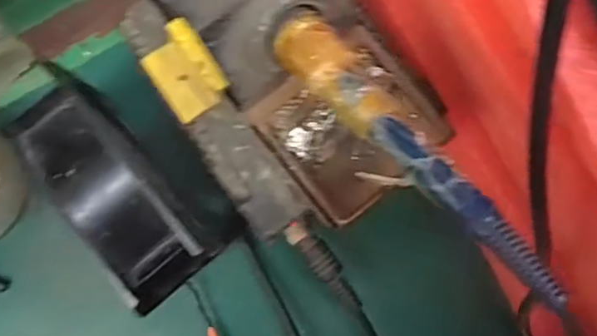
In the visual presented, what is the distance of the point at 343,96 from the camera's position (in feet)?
0.72

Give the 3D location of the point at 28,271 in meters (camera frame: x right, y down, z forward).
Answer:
(-0.167, 0.063, 0.376)

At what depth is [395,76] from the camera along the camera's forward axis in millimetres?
285

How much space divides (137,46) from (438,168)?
0.584ft

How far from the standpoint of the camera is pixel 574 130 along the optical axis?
0.18 meters

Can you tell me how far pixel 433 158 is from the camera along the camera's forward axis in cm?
20.5

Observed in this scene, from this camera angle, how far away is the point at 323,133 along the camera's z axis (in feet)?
0.94

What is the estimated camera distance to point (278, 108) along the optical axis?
0.926 feet

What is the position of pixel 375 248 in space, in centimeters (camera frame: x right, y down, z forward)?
(5.0, 5.2, 40.3)

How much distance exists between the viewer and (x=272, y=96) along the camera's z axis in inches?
11.14

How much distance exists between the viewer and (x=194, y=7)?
229mm

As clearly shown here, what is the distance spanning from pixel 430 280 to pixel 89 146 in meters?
0.23

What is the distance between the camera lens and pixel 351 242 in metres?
0.40

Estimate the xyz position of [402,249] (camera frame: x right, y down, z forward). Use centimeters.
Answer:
(6.7, 5.2, 40.1)
